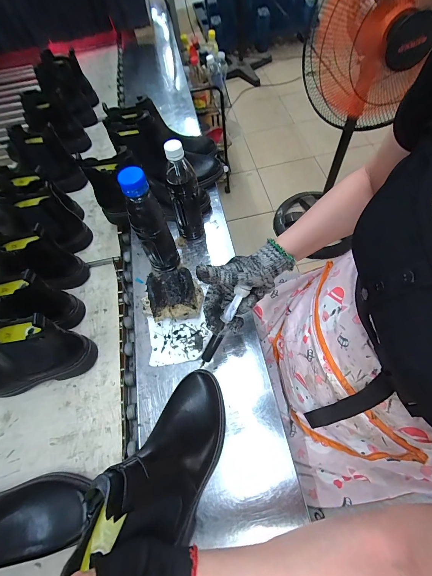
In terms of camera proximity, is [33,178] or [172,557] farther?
[33,178]

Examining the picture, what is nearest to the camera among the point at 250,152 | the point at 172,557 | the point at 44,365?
the point at 172,557

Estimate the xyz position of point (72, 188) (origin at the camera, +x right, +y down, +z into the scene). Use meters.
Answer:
(-0.407, -0.283, 0.754)

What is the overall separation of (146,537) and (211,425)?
0.155 m

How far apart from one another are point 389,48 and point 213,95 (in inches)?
29.66

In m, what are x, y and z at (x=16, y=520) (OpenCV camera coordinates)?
(-0.269, 0.314, 0.362)

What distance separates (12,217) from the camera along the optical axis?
55.5 centimetres

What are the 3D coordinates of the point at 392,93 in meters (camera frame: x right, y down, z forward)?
(0.538, -0.591, 0.799)

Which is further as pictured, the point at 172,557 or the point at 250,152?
the point at 250,152

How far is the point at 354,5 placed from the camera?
2.339 feet

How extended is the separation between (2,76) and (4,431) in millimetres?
1391

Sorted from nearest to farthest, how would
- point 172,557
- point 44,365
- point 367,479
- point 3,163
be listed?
point 172,557, point 367,479, point 44,365, point 3,163

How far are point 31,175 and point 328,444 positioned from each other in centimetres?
78.9

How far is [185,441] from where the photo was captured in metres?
0.369

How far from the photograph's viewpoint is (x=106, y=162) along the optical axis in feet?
1.789

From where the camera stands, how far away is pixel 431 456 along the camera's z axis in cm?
29.3

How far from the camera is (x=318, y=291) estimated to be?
1.334 ft

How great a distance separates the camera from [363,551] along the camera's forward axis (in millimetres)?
224

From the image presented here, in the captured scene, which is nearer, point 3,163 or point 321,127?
point 3,163

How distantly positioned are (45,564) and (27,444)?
0.559 feet

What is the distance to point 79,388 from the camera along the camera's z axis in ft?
1.637

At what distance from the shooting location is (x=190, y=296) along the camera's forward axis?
18.17 inches

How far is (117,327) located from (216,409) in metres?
0.272
